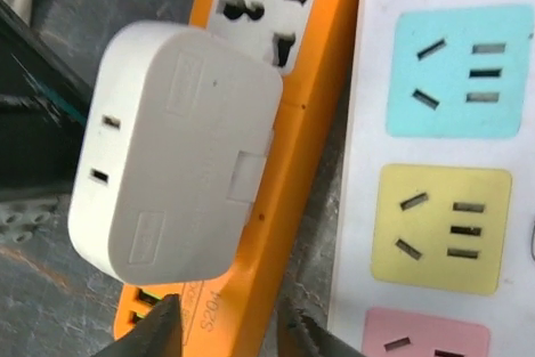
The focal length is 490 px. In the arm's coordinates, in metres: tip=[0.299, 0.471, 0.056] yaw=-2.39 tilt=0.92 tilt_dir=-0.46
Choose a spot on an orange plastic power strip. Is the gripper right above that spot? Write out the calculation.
Orange plastic power strip: at (228, 302)
Where the gripper would land: (248, 297)
Error right in the image ≈ -0.007 m
Error up in the image ≈ -0.002 m
Image right, in the arm's axes = (cos(yaw), sin(yaw)) = (cos(-2.39), sin(-2.39)) = (-0.731, -0.683)
Image up, in the arm's axes = (-sin(yaw), cos(yaw)) = (0.683, -0.731)
Move = error right * image right + error up * image up = -0.007 * (-0.731, -0.683) + (-0.002) * (0.683, -0.731) = (0.004, 0.006) m
Goal = tip + move = (0.299, 0.471) + (0.004, 0.006) = (0.303, 0.477) m
Length of the move = sqrt(0.004^2 + 0.006^2) = 0.007 m
Lined up (within 0.02 m)? 0.007 < 0.02, so yes
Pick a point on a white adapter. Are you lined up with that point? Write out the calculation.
White adapter: at (185, 95)
Where the gripper would land: (248, 297)
Error right in the image ≈ 0.005 m, after correcting for the viewing angle (in raw pixels, the point is left of the landing spot)
Error up in the image ≈ 0.055 m
Image right, in the arm's axes = (cos(yaw), sin(yaw)) = (cos(-2.39), sin(-2.39)) = (-0.731, -0.683)
Image up, in the arm's axes = (-sin(yaw), cos(yaw)) = (0.683, -0.731)
Move = error right * image right + error up * image up = 0.005 * (-0.731, -0.683) + 0.055 * (0.683, -0.731) = (0.034, -0.044) m
Goal = tip + move = (0.299, 0.471) + (0.034, -0.044) = (0.333, 0.427) m
Length of the move = sqrt(0.034^2 + (-0.044)^2) = 0.056 m
Lined up (within 0.02 m)? 0.056 >= 0.02, so no
